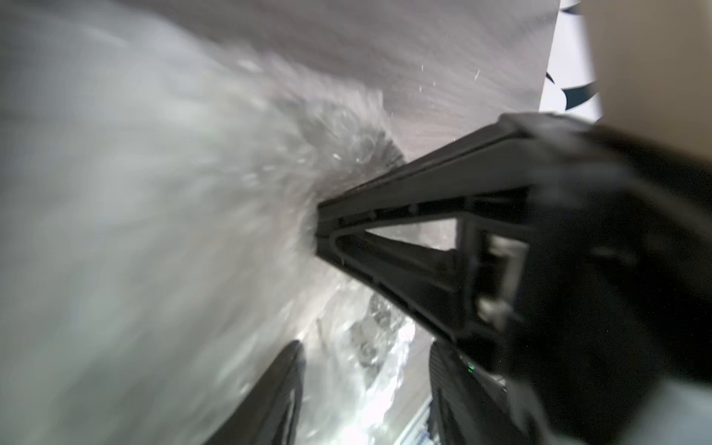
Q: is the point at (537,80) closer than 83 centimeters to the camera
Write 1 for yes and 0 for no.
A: 1
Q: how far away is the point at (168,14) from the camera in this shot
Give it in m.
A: 0.075 meters
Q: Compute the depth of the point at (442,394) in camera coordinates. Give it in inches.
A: 3.2 inches
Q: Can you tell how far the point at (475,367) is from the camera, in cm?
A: 7.8 centimeters
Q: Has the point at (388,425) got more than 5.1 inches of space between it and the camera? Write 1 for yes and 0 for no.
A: 1
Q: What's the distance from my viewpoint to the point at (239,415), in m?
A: 0.061 meters
